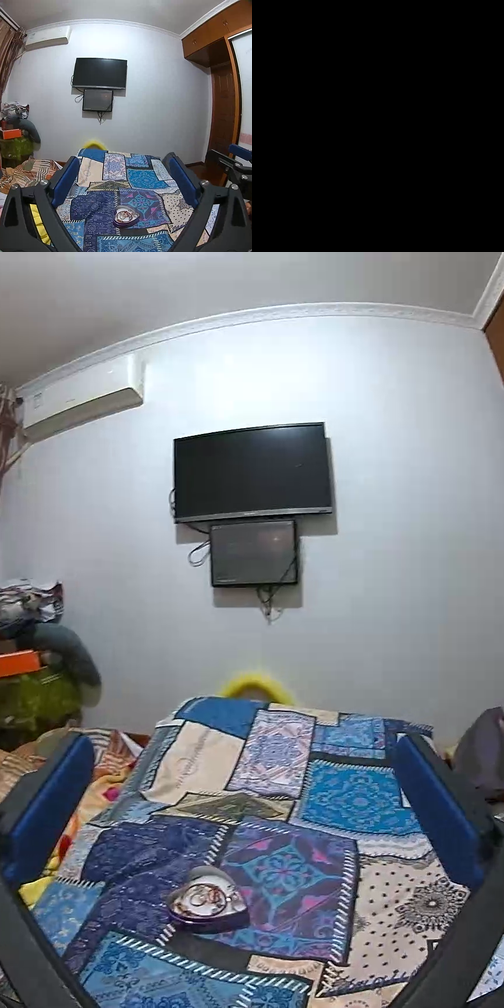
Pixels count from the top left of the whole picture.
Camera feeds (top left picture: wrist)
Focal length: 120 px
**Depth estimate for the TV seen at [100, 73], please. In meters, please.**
1.481 meters

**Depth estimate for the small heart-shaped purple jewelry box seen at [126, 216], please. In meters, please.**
0.355 meters

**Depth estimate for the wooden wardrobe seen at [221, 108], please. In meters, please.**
1.637 meters

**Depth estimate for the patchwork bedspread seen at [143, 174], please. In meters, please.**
0.842 meters

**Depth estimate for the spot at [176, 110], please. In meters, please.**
1.825 meters

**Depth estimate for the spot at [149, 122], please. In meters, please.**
1.763 meters

